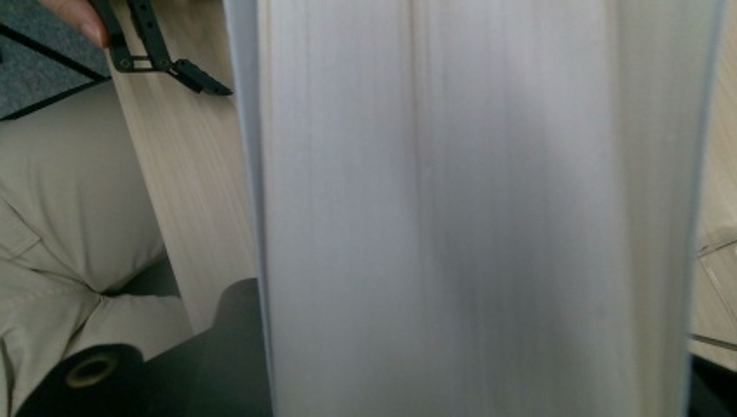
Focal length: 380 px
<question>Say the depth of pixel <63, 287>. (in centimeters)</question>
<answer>35.3 cm</answer>
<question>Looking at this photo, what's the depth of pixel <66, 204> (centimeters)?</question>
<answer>34.7 cm</answer>
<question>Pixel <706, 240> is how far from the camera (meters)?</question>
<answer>0.268 m</answer>
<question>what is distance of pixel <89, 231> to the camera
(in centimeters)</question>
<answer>36.0 cm</answer>
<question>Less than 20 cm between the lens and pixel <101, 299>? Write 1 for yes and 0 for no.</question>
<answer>0</answer>
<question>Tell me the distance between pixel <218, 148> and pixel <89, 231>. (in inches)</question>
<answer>7.2 in</answer>
